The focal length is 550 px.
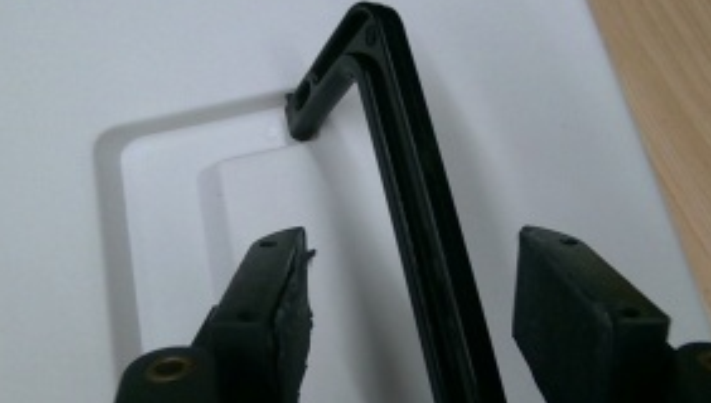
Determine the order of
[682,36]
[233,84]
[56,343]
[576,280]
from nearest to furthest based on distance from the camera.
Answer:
[576,280] < [56,343] < [233,84] < [682,36]

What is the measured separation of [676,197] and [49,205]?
0.945ft

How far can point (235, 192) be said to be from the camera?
168 mm

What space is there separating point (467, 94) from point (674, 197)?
0.593 ft

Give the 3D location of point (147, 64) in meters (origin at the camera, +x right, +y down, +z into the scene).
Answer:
(-0.066, -0.044, 0.179)

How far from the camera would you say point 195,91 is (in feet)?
0.57

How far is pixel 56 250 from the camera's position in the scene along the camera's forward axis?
0.16 meters

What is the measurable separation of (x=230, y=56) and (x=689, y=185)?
0.25 metres

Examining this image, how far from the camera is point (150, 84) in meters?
0.18

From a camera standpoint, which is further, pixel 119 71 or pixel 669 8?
pixel 669 8

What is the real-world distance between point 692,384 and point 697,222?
0.26m

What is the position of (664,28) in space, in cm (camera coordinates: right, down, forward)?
(17.9, -10.0, 31.7)

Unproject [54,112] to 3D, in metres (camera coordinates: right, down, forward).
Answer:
(-0.094, -0.028, 0.174)

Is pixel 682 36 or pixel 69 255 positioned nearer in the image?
pixel 69 255

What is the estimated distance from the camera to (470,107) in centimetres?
16.8

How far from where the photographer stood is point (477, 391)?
0.259 feet

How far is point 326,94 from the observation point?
15.0cm

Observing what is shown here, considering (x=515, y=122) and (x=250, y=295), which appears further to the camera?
(x=515, y=122)

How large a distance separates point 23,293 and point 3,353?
0.055 ft

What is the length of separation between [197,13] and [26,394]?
4.91 inches

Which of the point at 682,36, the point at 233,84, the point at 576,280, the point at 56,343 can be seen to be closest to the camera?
the point at 576,280

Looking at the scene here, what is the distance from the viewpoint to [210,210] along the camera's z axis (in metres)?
0.17

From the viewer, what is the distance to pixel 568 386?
0.256ft
